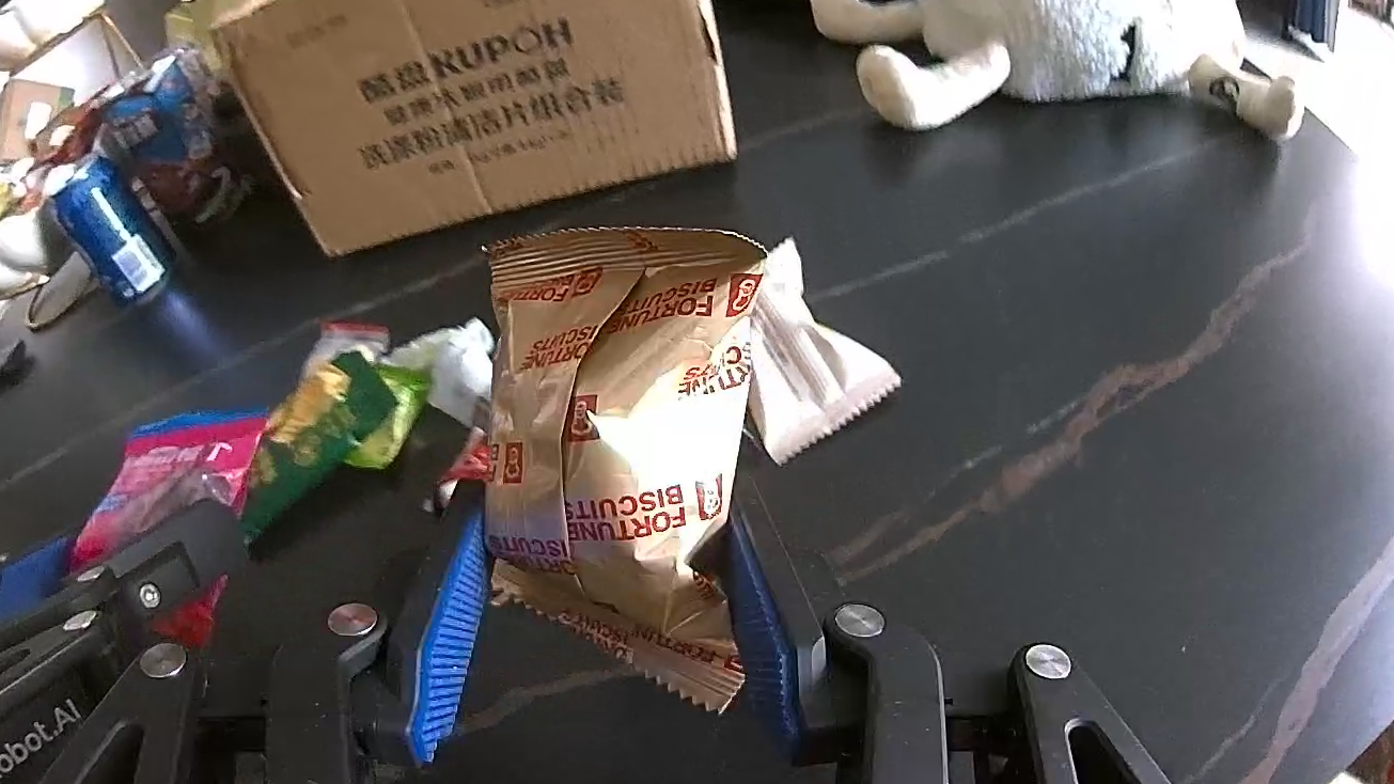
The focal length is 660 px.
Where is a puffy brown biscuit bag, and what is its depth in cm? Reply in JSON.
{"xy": [621, 371], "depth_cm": 10.1}
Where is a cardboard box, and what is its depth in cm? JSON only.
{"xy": [526, 47], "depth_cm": 27.2}
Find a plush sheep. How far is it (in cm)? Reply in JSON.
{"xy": [1089, 3], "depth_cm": 25.3}
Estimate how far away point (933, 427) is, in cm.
19.6
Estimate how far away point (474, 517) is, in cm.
10.4
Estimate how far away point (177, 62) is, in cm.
38.2
